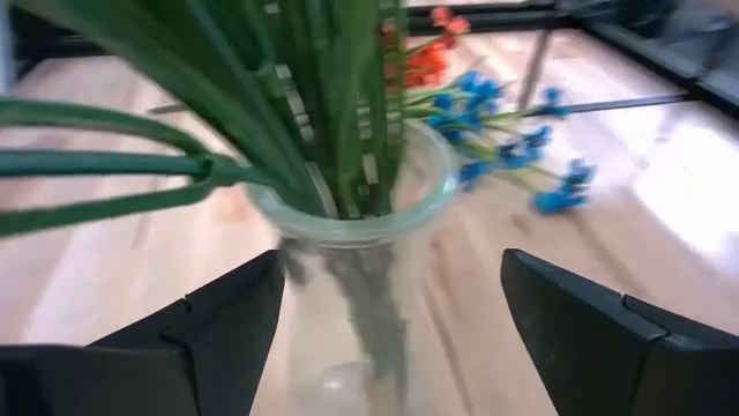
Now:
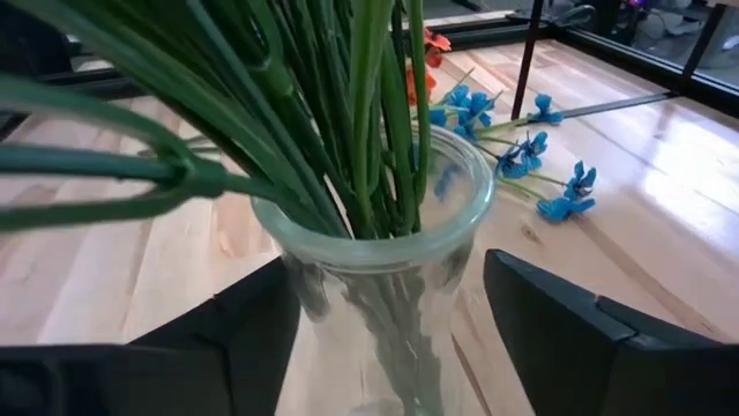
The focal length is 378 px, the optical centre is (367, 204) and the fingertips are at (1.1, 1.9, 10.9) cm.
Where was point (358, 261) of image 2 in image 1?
[336, 238]
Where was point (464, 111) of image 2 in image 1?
[474, 97]
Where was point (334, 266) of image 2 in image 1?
[315, 241]
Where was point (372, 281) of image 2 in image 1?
[347, 255]
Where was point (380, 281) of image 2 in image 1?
[354, 255]
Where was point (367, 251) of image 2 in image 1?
[344, 229]
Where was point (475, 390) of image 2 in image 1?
[446, 356]
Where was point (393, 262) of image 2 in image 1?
[365, 239]
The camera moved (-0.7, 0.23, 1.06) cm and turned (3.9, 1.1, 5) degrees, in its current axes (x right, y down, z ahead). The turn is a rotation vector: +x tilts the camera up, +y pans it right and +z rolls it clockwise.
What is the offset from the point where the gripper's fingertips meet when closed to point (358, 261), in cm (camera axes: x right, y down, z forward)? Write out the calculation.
Same point in image 1: (336, 238)
Lens distortion: small
With the camera's turn undone = (336, 238) rotated by (-3.9, -1.1, -5) degrees = (333, 267)
Disparity in x = 333 - 358 = -25 px
Pixels from centre = 333 - 367 = -34 px
Depth = (focal length * move right - pixels from centre * move ahead) / disparity = (378 * (-0.7) - (-34) * 1.06) / (-25) = (-264.6 - (-36.04)) / (-25) = -228.56 / (-25) = 9.1 cm
Right of the camera = (x - centre x) * depth / focal length = (358 - 367) * 9.1 / 378 = -0.2 cm
Down from the camera = (y - centre y) * depth / focal length = (261 - 204) * 9.1 / 378 = 1.4 cm
Offset = (right, down, depth) - fingertips = (-0.2, 1.4, 9.1) - (1.1, 1.9, 10.9) = (-1.3, -0.5, -1.8) cm
Would the fingertips close on that exact spot? maybe
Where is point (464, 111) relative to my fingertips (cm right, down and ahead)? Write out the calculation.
Same point in image 1: (474, 97)
Lens distortion: small
With the camera's turn undone = (474, 97) rotated by (-3.9, -1.1, -5) degrees = (456, 116)
Disparity in x = 456 - 464 = -8 px, too small to triangulate
Estimated depth ≈ 33.1 cm
Right of the camera = (x - centre x) * depth / focal length = (464 - 367) * 33.1 / 378 = 8.5 cm
Down from the camera = (y - centre y) * depth / focal length = (111 - 204) * 33.1 / 378 = -8.1 cm
Offset = (right, down, depth) - fingertips = (8.5, -8.1, 33.1) - (1.1, 1.9, 10.9) = (7.4, -10.0, 22.2) cm
Would the fingertips close on that exact spot? no
